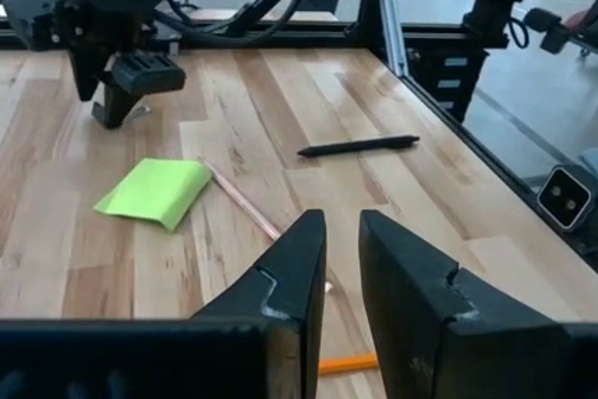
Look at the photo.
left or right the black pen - Right
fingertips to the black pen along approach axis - 14.7 inches
